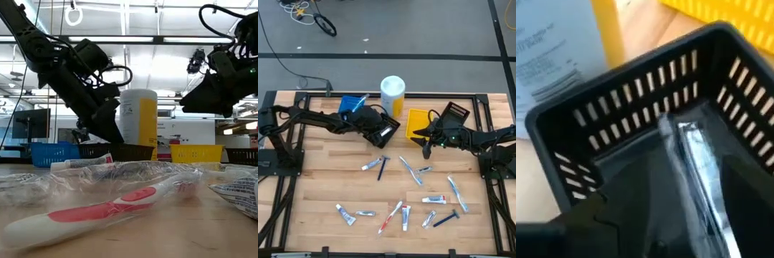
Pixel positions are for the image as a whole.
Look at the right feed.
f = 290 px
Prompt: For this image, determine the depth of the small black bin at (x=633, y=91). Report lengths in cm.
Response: about 15.1 centimetres

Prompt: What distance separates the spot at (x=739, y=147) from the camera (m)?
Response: about 0.169 metres

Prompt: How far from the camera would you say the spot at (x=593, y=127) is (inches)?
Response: about 6.1 inches

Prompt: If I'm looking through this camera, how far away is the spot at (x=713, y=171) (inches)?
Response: about 6.1 inches

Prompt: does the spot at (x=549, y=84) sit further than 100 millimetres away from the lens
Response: yes

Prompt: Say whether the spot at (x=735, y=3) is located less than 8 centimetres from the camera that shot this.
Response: no

